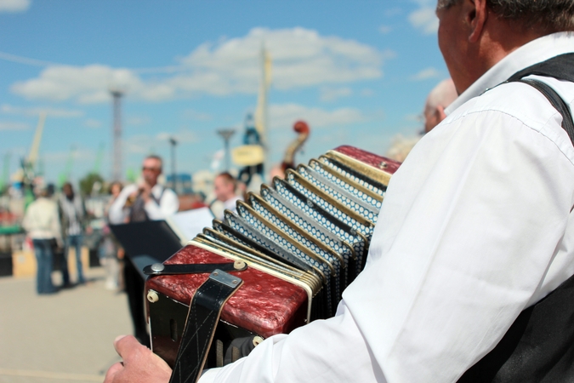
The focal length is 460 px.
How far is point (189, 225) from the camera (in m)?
2.043
